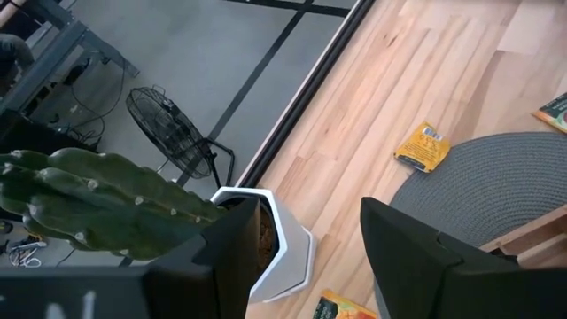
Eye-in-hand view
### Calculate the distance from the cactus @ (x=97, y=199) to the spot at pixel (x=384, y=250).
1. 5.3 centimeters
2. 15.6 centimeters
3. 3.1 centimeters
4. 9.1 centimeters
2

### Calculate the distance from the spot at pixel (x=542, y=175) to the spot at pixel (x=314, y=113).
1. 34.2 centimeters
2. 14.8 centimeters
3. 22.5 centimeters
1

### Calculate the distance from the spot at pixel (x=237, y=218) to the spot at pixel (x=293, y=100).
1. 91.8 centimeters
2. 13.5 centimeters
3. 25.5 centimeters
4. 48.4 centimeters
4

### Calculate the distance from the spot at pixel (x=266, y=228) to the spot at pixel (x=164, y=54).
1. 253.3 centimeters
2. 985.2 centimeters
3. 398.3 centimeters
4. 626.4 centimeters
1

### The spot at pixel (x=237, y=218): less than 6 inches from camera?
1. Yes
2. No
1

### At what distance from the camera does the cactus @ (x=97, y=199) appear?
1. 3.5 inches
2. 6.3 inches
2

